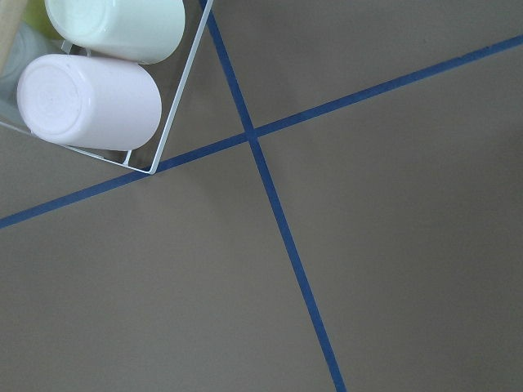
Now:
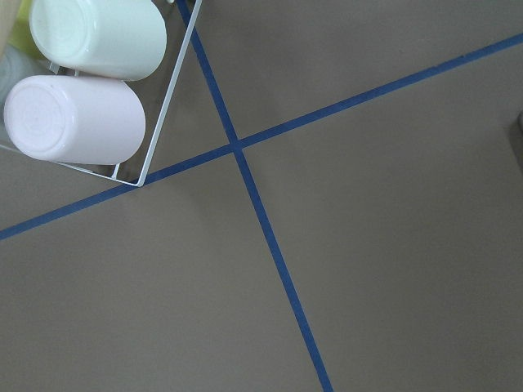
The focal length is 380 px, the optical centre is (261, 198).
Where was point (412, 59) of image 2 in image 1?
[436, 48]
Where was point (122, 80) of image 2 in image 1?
[138, 63]
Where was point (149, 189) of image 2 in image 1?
[161, 176]
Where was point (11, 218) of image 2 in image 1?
[20, 203]
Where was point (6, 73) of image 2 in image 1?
[19, 51]
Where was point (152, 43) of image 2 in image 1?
[171, 23]
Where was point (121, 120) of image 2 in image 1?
[137, 104]
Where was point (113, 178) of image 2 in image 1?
[125, 165]
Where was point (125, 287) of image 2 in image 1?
[135, 276]
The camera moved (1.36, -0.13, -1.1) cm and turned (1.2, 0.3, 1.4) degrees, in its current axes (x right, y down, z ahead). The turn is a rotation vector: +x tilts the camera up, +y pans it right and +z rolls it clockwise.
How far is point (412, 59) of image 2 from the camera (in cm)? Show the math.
Match in image 1: (436, 48)
Lens distortion: small
With the camera's turn undone = (436, 48) rotated by (-1.2, -0.3, -1.4) degrees = (429, 53)
Shift in x = 429 - 412 = 17 px
Pixels from centre = 429 - 261 = 168 px
Depth = (focal length · move right - pixels from centre · move ahead) / shift = (380 · 1.36 - 168 · (-1.1)) / 17 = (516.8 - (-184.8)) / 17 = 701.6 / 17 = 41.3 cm
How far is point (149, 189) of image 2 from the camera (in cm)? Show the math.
Match in image 1: (161, 176)
Lens distortion: small
With the camera's turn undone = (161, 176) rotated by (-1.2, -0.3, -1.4) degrees = (159, 186)
Shift in x = 159 - 149 = 10 px
Pixels from centre = 159 - 261 = -102 px
Depth = (focal length · move right - pixels from centre · move ahead) / shift = (380 · 1.36 - (-102) · (-1.1)) / 10 = (516.8 - 112.2) / 10 = 404.6 / 10 = 40.5 cm
